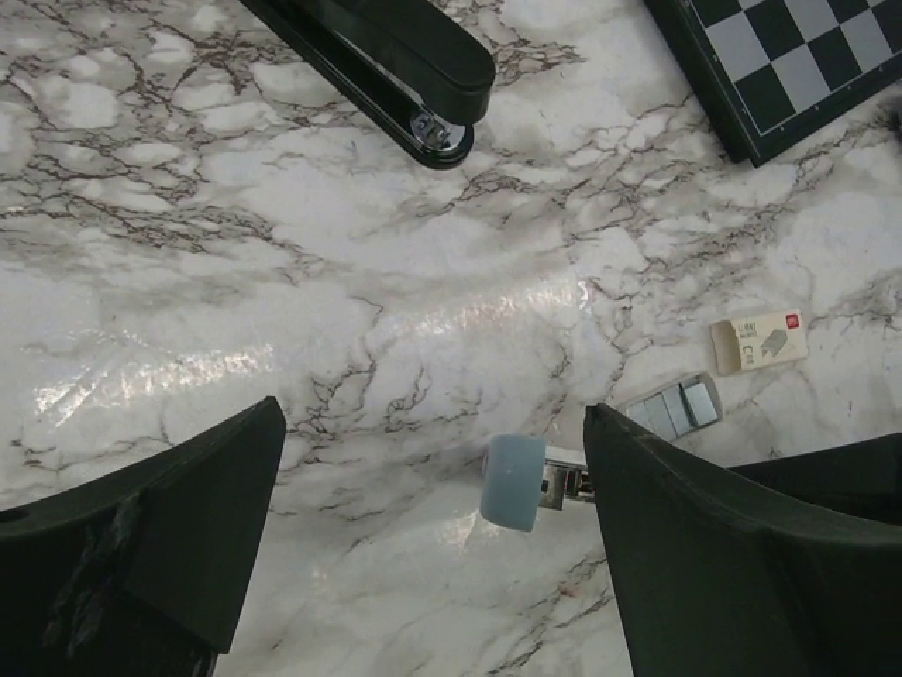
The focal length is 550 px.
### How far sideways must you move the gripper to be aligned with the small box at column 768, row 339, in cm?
Right by 18.7cm.

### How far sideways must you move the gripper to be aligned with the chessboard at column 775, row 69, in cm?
Right by 20.4cm.

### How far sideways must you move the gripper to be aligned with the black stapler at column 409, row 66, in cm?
Left by 1.3cm.

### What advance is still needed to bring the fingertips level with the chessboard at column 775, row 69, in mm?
~263mm.

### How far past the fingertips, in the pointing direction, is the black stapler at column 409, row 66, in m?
~0.160m.

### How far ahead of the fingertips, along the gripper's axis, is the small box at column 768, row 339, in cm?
~12.4cm.

